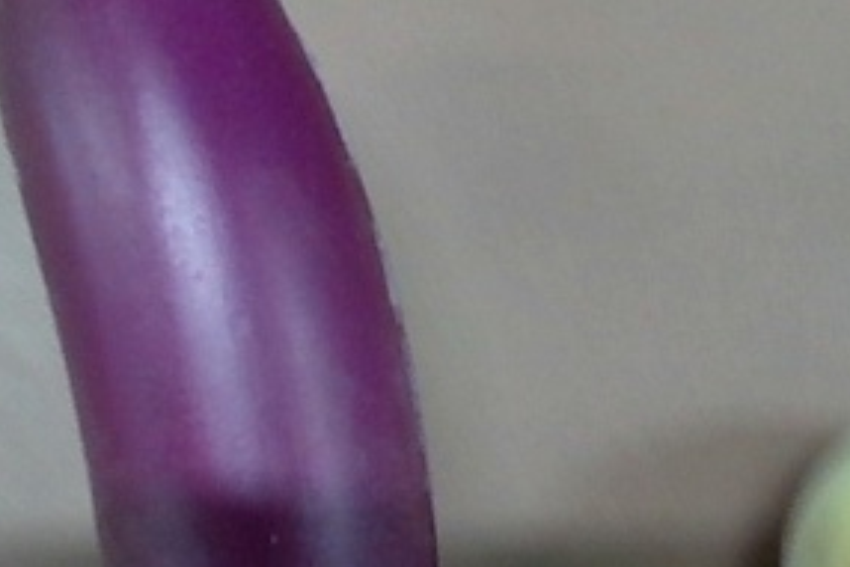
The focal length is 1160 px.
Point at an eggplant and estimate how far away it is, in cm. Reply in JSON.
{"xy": [197, 212], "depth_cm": 9.9}
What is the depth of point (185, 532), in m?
0.103
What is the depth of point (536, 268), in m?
0.198
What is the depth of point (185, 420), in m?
0.101
